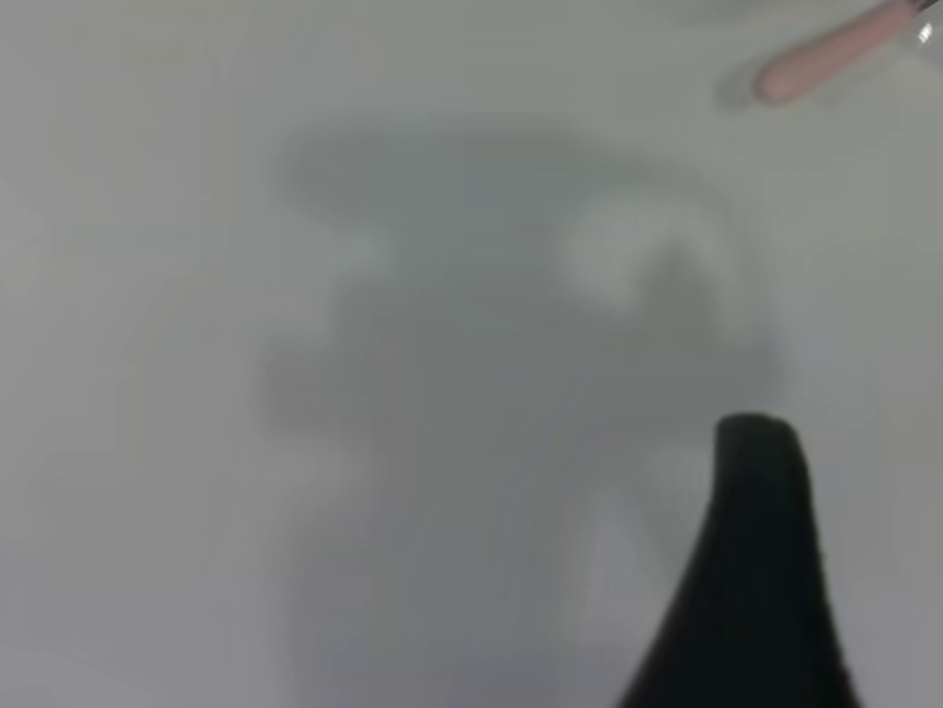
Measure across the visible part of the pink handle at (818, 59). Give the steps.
True span ≈ 6.0 cm
Endpoints: (759, 94), (916, 4)
Span in pixels = √((916 − 759)² + (94 − 4)²) = 181 px
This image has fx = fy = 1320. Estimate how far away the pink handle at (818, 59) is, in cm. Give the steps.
Depth = focal length × true span ÷ span in pixels = 1320 × 6.0 ÷ 181 = 43.8 cm
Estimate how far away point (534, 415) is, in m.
0.430
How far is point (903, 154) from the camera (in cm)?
43.8
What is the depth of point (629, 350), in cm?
43.2
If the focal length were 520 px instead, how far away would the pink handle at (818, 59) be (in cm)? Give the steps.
Depth = focal length × true span ÷ span in pixels = 520 × 6.0 ÷ 181 = 17.2 cm
